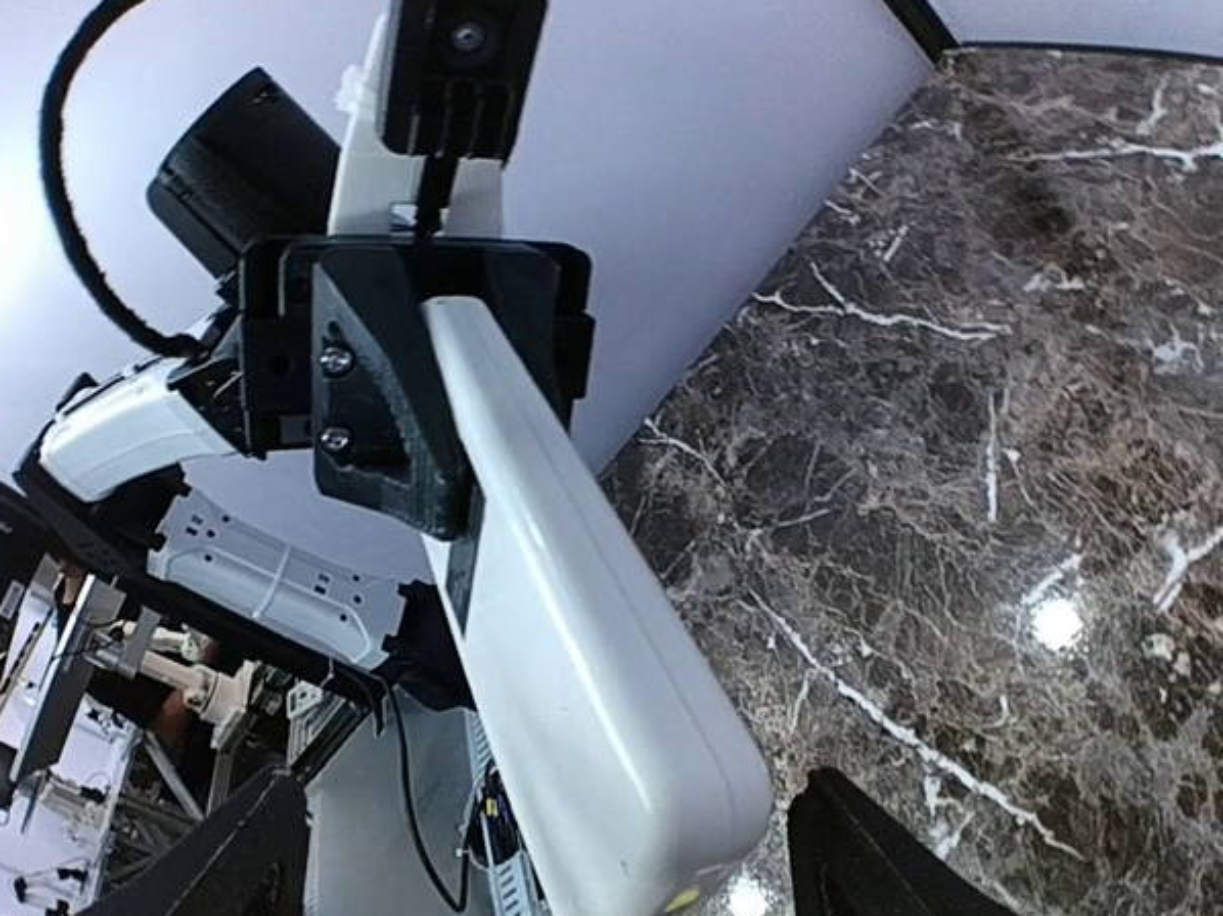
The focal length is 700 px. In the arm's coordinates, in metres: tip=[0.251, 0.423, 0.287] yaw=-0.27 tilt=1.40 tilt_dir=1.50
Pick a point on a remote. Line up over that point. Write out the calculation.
Remote: at (569, 659)
Spot straight below the gripper: (551, 811)
Offset right in the image ≈ 0.022 m
Offset up in the image ≈ 0.010 m
Image right, in the arm's axes = (cos(yaw), sin(yaw)) = (cos(-0.27), sin(-0.27)) = (0.964, -0.267)
Image up, in the arm's axes = (-sin(yaw), cos(yaw)) = (0.267, 0.964)
Move = offset right * image right + offset up * image up = 0.022 * (0.964, -0.267) + 0.010 * (0.267, 0.964) = (0.024, 0.004) m
Goal = tip + move = (0.251, 0.423) + (0.024, 0.004) = (0.275, 0.427) m
Length of the move = sqrt(0.024^2 + 0.004^2) = 0.024 m
Lined up already (within 0.02 m)? 0.024 >= 0.02, so no
